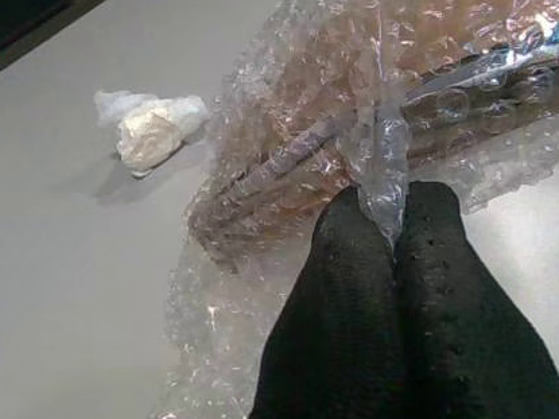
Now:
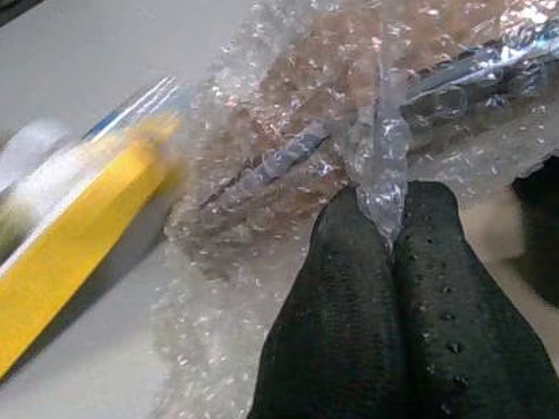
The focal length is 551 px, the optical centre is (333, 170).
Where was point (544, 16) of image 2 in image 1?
moved
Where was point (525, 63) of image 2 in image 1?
moved
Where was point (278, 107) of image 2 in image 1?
moved
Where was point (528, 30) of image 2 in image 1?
moved
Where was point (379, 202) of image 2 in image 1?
moved
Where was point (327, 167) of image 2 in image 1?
moved
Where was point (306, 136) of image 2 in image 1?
moved
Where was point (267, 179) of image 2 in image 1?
moved
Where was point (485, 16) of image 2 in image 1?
moved
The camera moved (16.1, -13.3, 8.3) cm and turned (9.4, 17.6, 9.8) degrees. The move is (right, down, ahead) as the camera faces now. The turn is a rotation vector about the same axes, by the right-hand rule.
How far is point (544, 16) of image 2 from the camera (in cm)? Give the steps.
Same point in image 1: it moved, so can't triangulate
Depth by eye ~ 9.3 cm
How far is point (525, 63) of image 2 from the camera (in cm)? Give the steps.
Same point in image 1: it moved, so can't triangulate
Depth by eye ~ 9.4 cm
